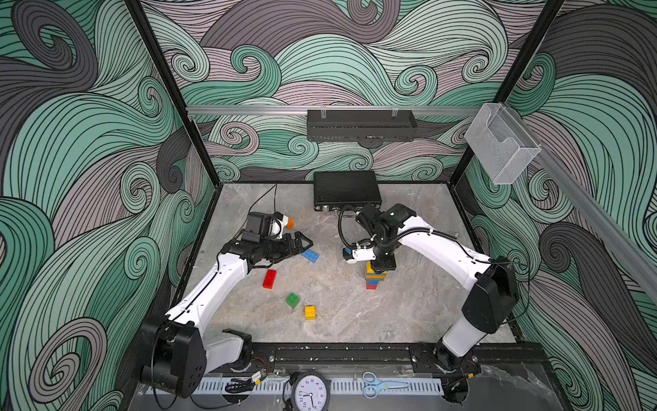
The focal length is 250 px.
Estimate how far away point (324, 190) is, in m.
1.124
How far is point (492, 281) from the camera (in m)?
0.492
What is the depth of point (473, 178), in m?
1.119
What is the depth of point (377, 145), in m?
1.130
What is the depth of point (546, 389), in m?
0.694
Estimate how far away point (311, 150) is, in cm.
114.6
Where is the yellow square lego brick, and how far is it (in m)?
(310, 311), 0.807 m
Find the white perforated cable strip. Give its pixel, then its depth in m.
(349, 386), 0.711 m
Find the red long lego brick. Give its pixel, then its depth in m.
(271, 275), 0.909 m
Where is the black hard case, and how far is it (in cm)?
(331, 190), 113.4 cm
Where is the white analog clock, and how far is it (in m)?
(311, 391), 0.679 m
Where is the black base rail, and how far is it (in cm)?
(387, 352), 76.9 cm
